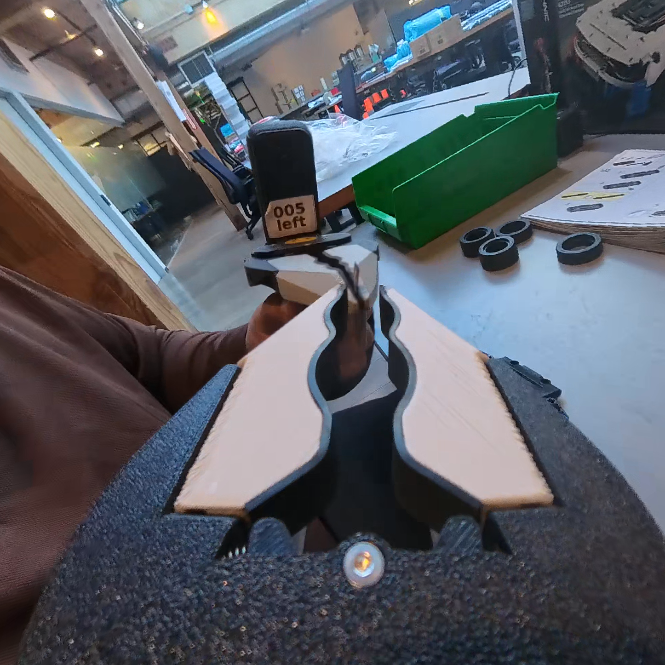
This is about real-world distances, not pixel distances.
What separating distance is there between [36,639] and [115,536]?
1.3 cm

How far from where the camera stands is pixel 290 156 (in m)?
0.266

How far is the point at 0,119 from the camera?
0.753m

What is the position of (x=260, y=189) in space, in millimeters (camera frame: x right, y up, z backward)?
(-51, 105, -276)

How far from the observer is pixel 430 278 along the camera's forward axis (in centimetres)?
48.0

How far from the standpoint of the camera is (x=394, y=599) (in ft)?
0.159

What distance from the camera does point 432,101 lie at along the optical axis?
4.018ft

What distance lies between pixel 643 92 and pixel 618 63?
5.5 cm

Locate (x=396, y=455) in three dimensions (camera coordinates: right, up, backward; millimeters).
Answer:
(13, -24, -73)

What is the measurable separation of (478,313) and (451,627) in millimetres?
366

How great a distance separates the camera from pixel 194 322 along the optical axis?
316.0 cm

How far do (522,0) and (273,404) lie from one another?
0.796 meters

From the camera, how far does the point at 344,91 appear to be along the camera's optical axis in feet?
10.358

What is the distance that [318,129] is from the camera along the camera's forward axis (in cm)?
95.0

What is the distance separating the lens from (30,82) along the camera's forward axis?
4687 millimetres

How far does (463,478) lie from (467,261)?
1.470 feet

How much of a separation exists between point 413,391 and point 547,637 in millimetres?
50

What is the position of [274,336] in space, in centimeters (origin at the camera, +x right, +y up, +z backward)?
(-1.6, -0.1, -10.8)
